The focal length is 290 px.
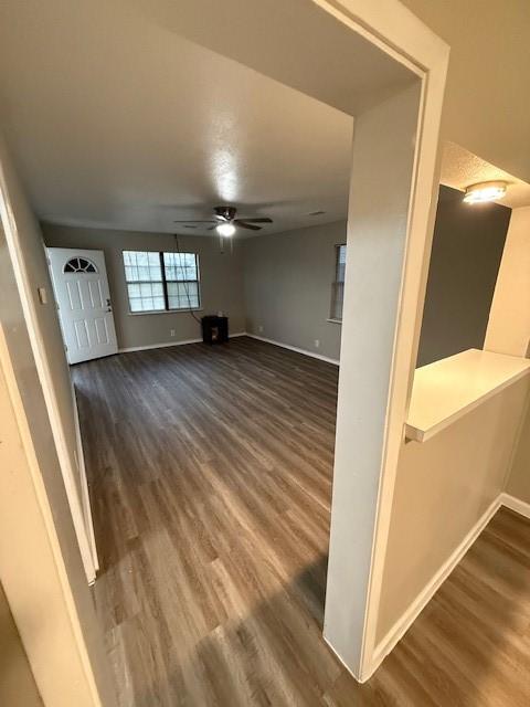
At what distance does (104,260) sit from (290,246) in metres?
3.44

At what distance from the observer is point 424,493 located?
1.13 metres

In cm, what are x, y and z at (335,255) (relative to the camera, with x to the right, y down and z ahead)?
(117, -163, 476)

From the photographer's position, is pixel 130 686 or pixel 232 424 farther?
pixel 232 424

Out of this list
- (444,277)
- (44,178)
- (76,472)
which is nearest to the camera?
(76,472)

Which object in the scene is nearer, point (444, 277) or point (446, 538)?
point (446, 538)

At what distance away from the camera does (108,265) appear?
5.30m

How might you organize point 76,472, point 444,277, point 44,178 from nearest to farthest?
point 76,472
point 44,178
point 444,277

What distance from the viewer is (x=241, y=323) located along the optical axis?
23.4 feet

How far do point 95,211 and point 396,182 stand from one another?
4.28 meters

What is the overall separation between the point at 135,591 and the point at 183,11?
2111 mm

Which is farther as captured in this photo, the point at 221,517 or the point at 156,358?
the point at 156,358

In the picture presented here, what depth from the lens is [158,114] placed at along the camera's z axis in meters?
1.58

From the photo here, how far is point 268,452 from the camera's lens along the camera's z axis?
2.55 metres

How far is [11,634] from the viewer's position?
1.07 ft

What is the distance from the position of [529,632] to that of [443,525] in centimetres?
55

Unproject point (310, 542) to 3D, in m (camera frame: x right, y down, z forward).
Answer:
(0.27, 1.13, 1.71)

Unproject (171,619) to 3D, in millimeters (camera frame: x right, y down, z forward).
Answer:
(-434, 1237, 1332)

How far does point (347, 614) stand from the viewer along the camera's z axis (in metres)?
1.11

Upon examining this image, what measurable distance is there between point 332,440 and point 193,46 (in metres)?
2.74

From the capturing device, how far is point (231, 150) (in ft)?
6.66

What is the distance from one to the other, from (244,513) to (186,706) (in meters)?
0.91

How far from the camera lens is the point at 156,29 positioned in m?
1.04
